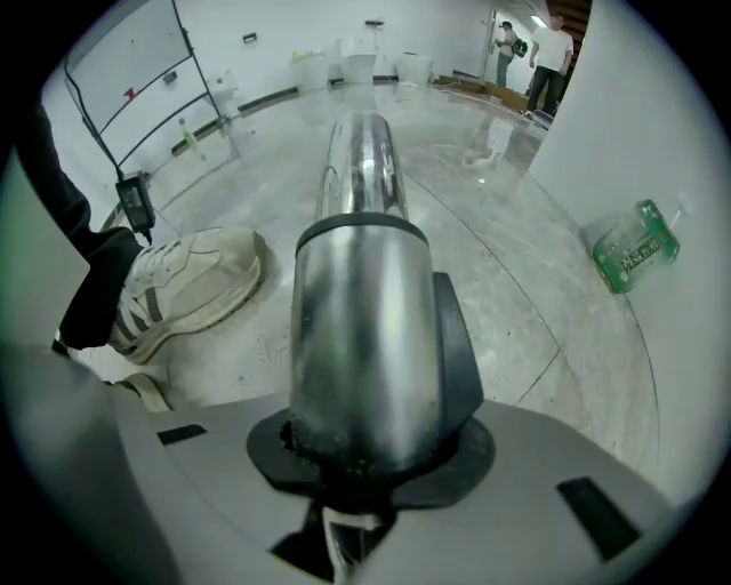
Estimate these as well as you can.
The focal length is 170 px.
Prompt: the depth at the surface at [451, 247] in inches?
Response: around 7 inches

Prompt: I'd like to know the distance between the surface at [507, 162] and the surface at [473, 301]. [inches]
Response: around 16 inches

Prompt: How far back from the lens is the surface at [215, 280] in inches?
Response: around 5 inches

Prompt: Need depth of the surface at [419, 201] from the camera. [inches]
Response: around 8 inches

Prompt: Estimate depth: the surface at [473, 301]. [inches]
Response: around 6 inches

